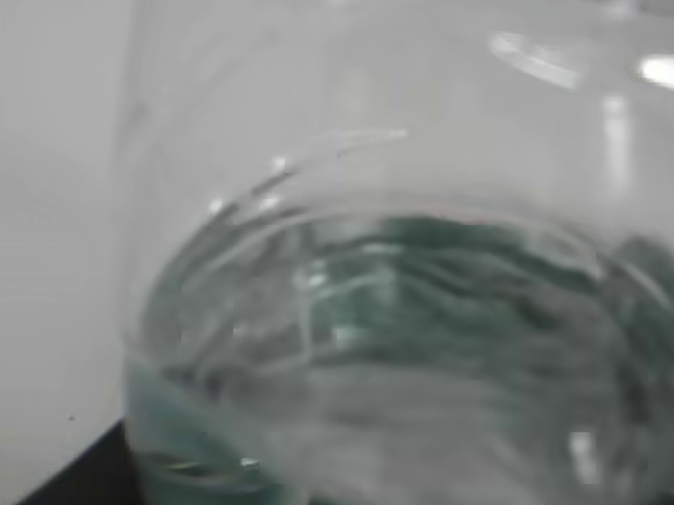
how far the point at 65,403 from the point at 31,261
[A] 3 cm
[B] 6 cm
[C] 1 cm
B
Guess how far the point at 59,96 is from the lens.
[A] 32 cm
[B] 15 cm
A
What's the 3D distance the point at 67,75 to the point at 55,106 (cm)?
3 cm
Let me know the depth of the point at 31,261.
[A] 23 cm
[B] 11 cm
A
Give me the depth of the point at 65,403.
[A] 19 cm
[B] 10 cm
A
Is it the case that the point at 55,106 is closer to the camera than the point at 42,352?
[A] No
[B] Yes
A
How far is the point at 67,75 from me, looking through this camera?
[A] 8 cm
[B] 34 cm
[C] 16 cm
B
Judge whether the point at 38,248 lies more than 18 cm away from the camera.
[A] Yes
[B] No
A
